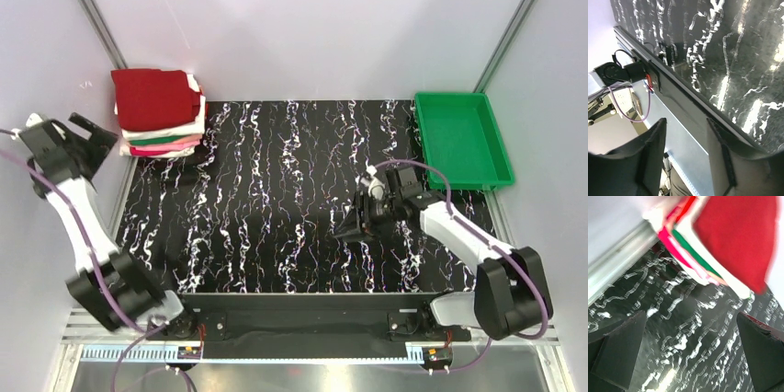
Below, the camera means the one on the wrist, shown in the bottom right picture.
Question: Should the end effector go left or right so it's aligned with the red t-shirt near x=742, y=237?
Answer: right

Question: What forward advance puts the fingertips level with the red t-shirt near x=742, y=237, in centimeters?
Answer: 21.2 centimeters

